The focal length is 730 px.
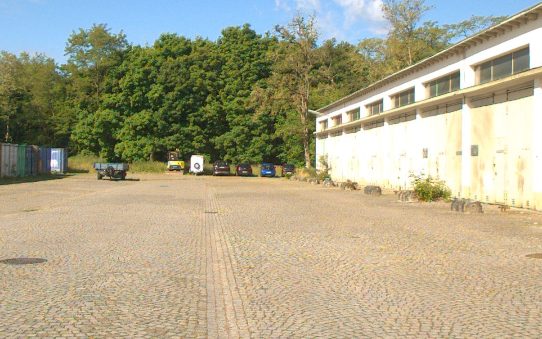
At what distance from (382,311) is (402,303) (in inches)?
21.6

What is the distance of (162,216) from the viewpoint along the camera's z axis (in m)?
20.8

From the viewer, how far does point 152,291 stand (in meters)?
8.41

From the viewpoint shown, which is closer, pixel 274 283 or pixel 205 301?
pixel 205 301

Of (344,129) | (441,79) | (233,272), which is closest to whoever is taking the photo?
(233,272)

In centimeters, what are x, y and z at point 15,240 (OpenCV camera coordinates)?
(-492, 129, 1367)

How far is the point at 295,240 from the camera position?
1446cm

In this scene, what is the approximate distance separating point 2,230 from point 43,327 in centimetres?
1004

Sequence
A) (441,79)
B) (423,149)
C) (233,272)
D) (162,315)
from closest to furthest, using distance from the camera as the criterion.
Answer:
(162,315), (233,272), (441,79), (423,149)

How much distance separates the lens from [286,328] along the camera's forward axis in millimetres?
6787

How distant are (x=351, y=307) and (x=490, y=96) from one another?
1960cm

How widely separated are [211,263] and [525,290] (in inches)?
184

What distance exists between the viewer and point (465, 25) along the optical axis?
77.4 m

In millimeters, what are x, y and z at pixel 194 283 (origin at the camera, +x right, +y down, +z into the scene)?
(-984, 1390, 9262)

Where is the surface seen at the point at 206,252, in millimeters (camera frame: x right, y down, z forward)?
(-1131, 1380, 12613)

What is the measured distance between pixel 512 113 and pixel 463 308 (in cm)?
1762

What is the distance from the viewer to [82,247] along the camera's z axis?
1273cm

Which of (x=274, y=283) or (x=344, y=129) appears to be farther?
(x=344, y=129)

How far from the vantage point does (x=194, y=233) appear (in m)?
16.1

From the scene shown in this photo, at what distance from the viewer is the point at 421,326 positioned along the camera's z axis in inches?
270

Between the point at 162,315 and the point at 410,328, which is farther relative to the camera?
the point at 162,315

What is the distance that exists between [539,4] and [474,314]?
15924 millimetres

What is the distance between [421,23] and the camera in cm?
7580
